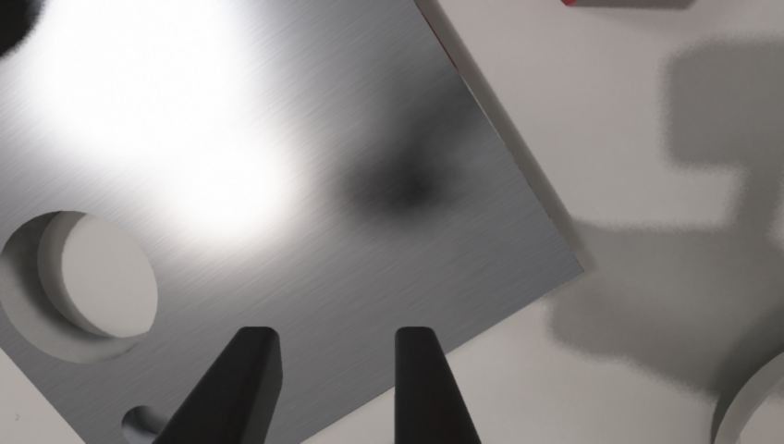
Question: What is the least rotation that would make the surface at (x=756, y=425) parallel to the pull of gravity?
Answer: Approx. 90 deg

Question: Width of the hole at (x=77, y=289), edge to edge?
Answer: Approx. 5.4 cm

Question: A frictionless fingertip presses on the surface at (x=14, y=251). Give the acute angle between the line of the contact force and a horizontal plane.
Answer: Approx. 0 deg

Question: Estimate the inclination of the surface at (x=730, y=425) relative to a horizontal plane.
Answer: Approx. 74 deg

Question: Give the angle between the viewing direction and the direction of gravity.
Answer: Approx. 13 deg

